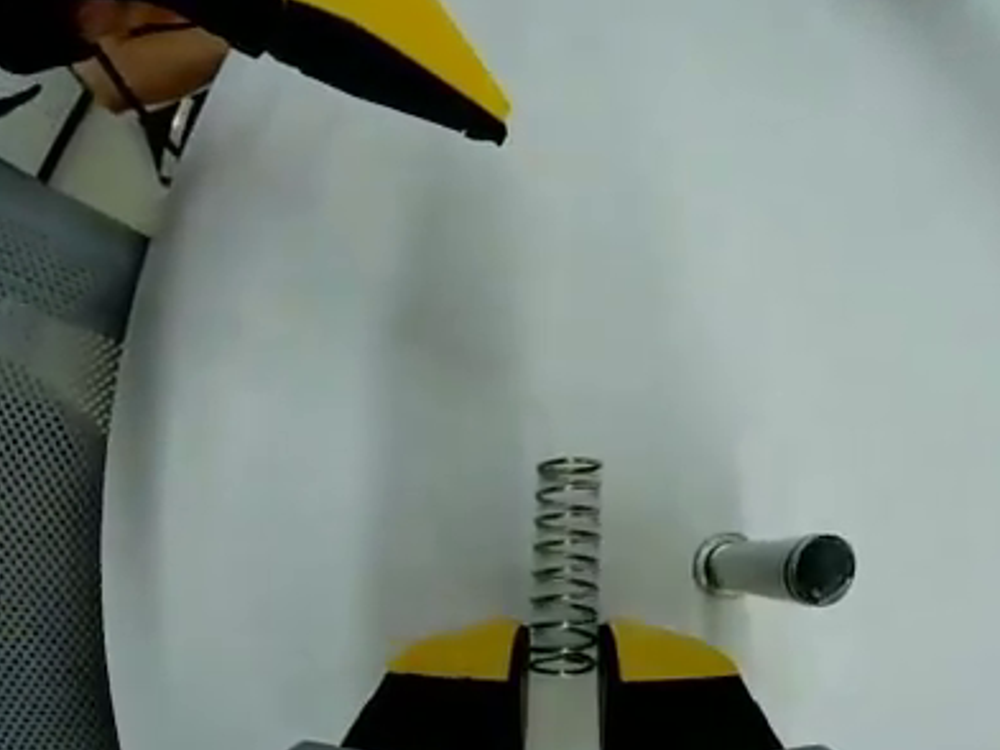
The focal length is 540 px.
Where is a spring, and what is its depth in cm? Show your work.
Position in the image: (565, 593)
Opposite edges: (533, 565), (597, 567)
Size in pixels = sqrt((597 - 533)^2 + (567 - 565)^2) = 64 px
Actual size ≈ 1.5 cm
Depth = focal length * actual size / size in pixels = 540 * 1.5 / 64 = 12.7 cm
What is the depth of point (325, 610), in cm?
12.5
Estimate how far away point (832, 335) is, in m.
0.141
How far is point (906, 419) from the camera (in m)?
0.132
